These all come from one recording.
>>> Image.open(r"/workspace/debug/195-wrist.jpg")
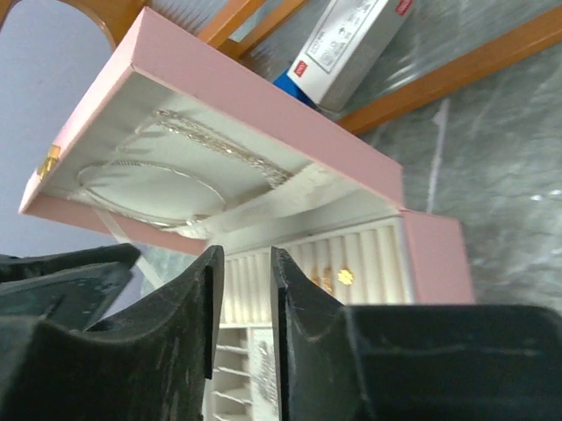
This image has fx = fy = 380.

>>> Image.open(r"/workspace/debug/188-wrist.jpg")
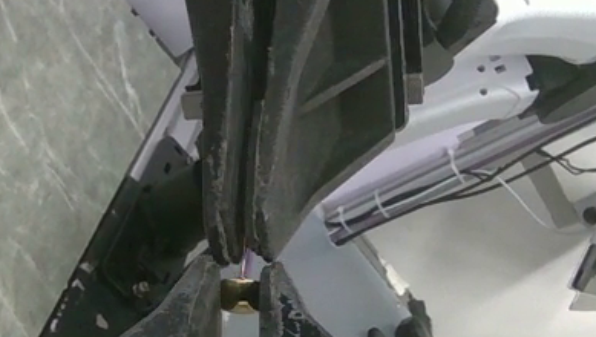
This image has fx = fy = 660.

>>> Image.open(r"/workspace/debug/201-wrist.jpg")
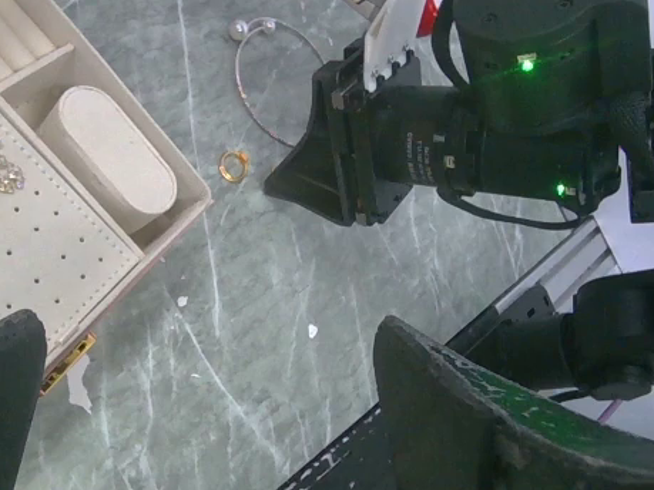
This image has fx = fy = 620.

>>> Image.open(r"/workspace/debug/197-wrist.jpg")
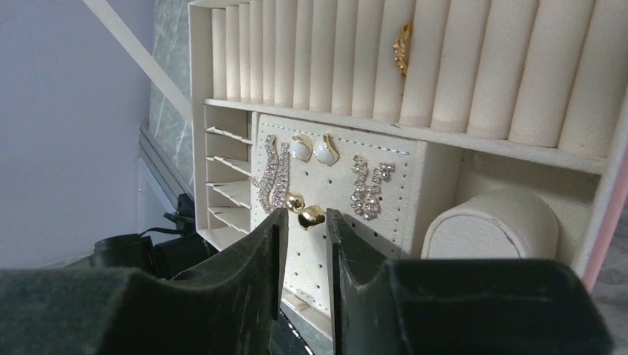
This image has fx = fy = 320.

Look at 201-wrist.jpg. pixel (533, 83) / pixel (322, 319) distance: 0.239 m.
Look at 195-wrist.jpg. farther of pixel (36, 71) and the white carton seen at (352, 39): Pixel (36, 71).
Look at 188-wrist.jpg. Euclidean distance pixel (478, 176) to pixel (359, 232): 0.166 m.
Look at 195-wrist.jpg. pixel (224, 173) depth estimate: 0.248 m.
